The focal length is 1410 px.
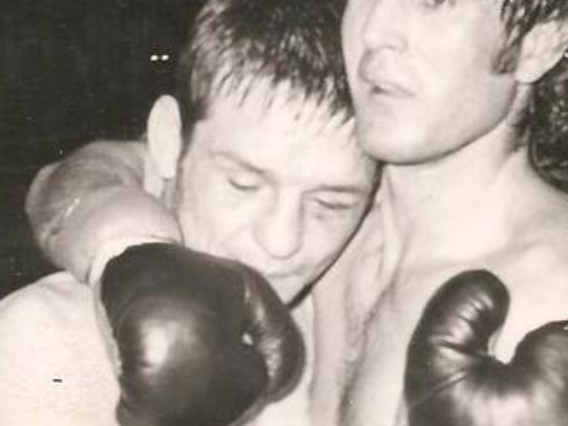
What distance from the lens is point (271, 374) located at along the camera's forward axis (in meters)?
2.16

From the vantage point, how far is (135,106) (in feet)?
7.33

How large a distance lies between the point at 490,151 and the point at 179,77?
50cm

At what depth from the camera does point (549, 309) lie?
212 cm

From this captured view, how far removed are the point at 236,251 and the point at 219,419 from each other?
257mm

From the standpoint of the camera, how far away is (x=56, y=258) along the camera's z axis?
222 cm

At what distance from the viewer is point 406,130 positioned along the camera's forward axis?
2164mm

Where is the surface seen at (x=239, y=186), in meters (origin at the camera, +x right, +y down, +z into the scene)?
(-0.07, -0.04, 2.15)

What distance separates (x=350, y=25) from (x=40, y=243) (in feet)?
1.96

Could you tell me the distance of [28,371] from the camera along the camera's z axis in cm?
219

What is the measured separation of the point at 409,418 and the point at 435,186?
36cm

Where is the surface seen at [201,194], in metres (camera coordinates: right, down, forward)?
(-0.13, -0.03, 2.18)

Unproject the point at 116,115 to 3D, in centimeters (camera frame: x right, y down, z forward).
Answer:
(-27, -16, 225)

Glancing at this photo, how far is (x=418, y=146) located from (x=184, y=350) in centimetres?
48

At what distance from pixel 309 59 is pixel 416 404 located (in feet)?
1.81

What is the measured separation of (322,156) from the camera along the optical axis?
7.06ft

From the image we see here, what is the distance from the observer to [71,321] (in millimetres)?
2180

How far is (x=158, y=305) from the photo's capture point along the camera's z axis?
2058 millimetres
